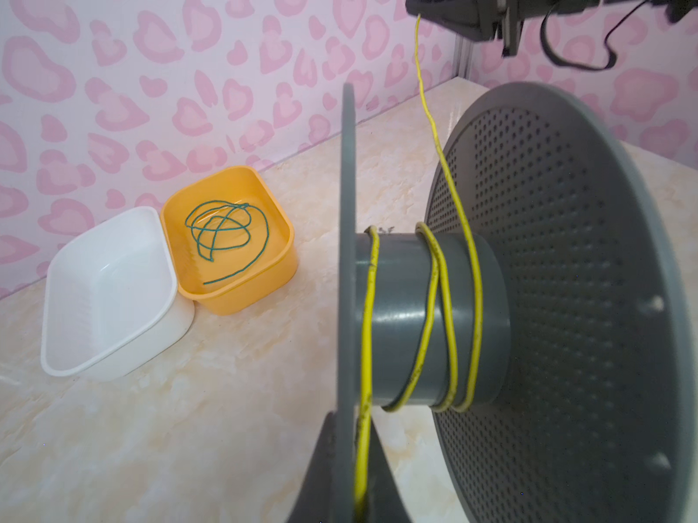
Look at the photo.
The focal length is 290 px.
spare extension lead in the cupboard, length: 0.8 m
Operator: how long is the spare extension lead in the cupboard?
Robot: The spare extension lead is 0.8 m long.
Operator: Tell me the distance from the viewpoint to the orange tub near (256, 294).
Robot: 395mm
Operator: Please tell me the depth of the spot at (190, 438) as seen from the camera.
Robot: 320mm
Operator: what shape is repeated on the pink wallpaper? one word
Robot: Hearts
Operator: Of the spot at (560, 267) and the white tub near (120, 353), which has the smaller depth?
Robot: the spot at (560, 267)
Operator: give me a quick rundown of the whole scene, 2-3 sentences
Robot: A large grey spool with perforated flanges has a yellow cable wound loosely around its core, with one end running up to a dark gripper-like part at the top. To the left, a white tub and an orange tub sit side by side on a pale marbled surface, and the orange one has a thin green cable in it. The walls behind are covered in pink patterned paper.
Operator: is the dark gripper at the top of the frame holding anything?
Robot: Yes, it appears to be holding the end of the yellow cable.
